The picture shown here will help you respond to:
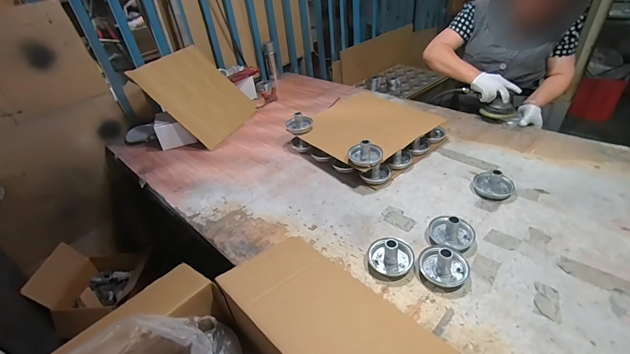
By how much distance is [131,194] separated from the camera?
1.434m

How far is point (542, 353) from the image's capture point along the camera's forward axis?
493 mm

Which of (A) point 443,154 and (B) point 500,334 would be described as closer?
(B) point 500,334

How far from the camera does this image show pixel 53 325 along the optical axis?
1106 millimetres

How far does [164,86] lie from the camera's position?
46.86 inches

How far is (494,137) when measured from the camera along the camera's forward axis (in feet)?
3.502

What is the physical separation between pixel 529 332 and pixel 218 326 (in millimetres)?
554

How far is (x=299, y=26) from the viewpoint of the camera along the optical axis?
6.489 ft

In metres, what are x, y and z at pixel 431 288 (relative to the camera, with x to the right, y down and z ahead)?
(0.227, 0.217, 0.599)

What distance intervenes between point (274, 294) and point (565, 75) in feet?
4.494

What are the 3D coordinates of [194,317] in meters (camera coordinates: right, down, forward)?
(-0.230, 0.268, 0.588)

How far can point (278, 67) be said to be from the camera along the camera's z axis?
1.810 metres

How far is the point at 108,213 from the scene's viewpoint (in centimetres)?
140.9

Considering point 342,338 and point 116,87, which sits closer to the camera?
point 342,338

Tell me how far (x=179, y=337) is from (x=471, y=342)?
494mm

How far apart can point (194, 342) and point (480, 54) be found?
135.4cm

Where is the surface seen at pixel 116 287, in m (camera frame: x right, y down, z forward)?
(-0.855, 0.477, 1.328)

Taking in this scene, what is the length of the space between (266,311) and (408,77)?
2.406m

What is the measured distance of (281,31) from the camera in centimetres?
186.4

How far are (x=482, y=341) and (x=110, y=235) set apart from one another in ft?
5.041

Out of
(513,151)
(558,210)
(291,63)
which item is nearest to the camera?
(558,210)

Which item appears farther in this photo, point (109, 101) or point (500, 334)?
point (109, 101)

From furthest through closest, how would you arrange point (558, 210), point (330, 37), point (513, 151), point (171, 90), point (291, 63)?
point (330, 37) → point (291, 63) → point (171, 90) → point (513, 151) → point (558, 210)
